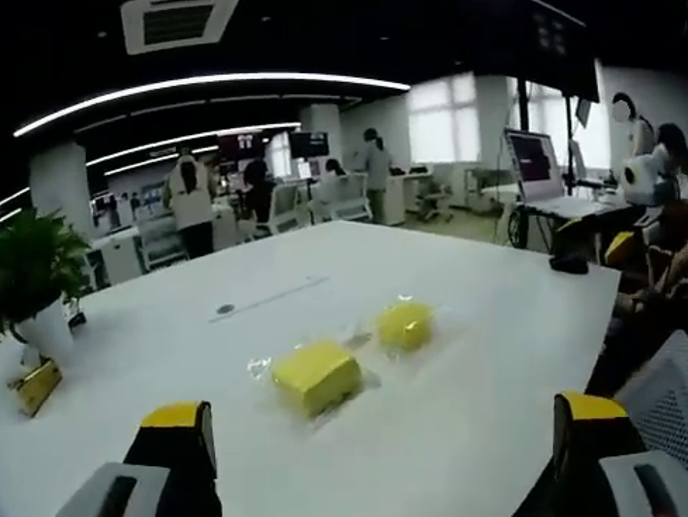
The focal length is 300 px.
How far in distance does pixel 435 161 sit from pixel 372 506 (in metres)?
5.75

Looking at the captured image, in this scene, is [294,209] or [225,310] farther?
[294,209]

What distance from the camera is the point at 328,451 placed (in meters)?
0.25

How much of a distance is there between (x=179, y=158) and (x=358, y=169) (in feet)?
7.31

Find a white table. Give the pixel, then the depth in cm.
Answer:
[394, 506], 17.9 cm

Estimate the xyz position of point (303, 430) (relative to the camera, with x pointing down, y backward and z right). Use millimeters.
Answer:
(180, -278, -49)

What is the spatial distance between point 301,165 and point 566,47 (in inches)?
137.81

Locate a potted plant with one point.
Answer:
(27,272)

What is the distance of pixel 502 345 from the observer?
359mm

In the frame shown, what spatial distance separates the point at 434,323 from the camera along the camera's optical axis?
0.45 metres

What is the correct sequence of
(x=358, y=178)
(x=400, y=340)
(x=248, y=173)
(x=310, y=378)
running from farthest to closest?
1. (x=358, y=178)
2. (x=248, y=173)
3. (x=400, y=340)
4. (x=310, y=378)

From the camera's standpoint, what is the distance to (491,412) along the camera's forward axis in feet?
0.84

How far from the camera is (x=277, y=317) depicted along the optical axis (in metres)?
0.54

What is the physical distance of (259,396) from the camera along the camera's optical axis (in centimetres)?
33.7

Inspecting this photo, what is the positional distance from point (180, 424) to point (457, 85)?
19.292 feet

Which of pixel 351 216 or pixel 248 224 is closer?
pixel 248 224

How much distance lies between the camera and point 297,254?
918 mm

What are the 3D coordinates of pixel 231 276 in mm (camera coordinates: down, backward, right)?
(49, -791, -315)

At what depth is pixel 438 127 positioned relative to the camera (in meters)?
5.06
